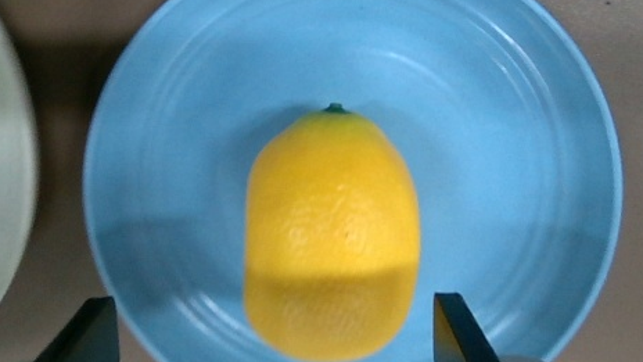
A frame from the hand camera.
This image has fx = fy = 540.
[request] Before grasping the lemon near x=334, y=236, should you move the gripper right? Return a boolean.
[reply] True
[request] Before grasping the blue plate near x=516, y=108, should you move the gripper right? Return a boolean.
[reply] True
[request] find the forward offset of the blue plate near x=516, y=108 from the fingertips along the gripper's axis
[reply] Approx. 4.3 cm.
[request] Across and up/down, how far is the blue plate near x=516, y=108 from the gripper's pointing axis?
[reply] 8.8 cm to the right, 5.5 cm up.
